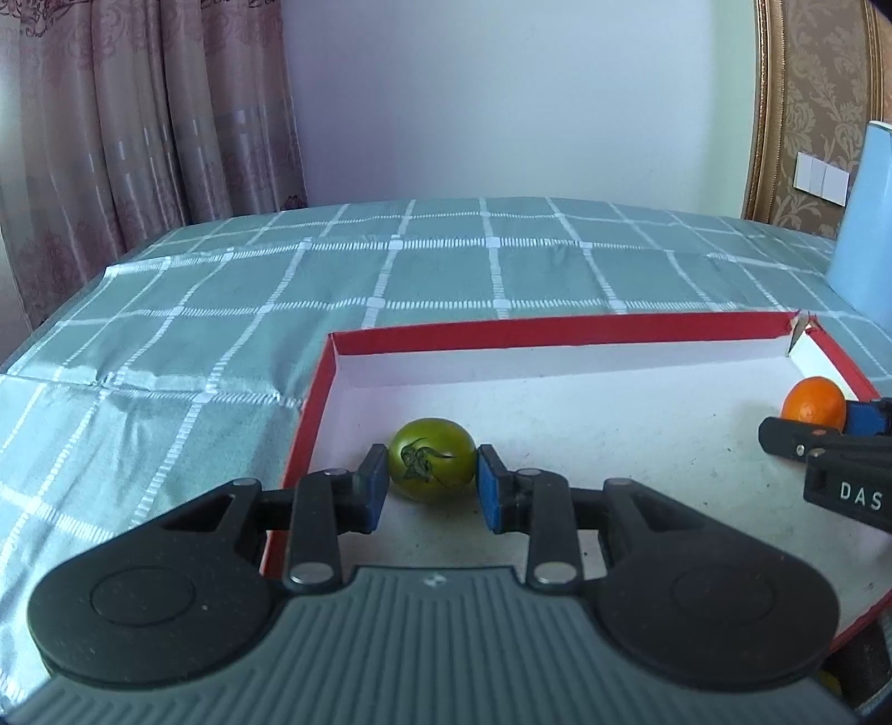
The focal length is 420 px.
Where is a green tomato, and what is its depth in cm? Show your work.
Location: (432, 454)
Opposite edges: (432, 417), (432, 502)
Size in pixels = 502 - 417 = 85 px
Real size ~ 3.1 cm
Depth = focal length * real size / size in pixels = 420 * 3.1 / 85 = 15.3 cm
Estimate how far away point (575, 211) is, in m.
0.479
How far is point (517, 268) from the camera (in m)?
0.349
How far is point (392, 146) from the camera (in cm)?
104.7
